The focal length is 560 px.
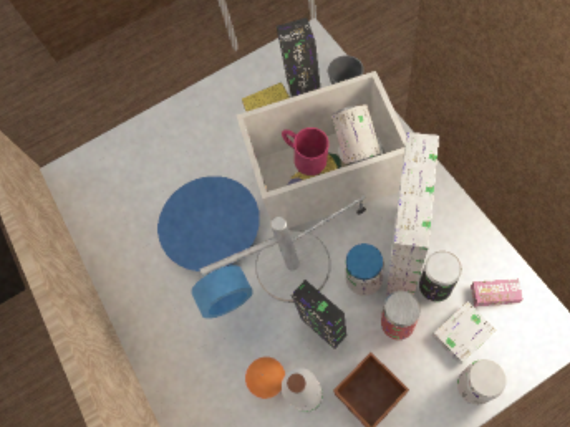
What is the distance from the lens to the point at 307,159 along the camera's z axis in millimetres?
1066

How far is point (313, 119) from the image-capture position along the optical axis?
120.9 cm

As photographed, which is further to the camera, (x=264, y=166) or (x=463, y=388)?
(x=264, y=166)

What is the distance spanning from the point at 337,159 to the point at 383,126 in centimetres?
12.4

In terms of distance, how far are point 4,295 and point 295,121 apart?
5.056 feet

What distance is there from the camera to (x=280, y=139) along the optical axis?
1.240 meters

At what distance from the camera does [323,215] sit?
120.1 cm

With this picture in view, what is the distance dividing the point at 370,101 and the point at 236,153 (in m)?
0.328

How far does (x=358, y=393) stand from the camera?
1047 mm

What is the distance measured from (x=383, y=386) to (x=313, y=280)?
244 millimetres

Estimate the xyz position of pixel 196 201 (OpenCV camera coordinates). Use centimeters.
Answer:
(-19.7, -2.8, 125.3)

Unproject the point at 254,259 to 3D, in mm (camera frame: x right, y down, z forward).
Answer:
(-64, 96, 1185)

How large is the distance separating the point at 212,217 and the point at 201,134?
0.728 ft

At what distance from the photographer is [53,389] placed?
204.0 cm

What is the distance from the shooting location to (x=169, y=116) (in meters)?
1.362

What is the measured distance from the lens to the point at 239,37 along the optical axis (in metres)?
2.602

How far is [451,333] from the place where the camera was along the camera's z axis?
3.417 feet

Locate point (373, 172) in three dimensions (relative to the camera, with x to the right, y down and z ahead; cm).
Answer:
(17.4, -8.0, 108.8)

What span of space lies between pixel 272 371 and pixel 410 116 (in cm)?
139.9
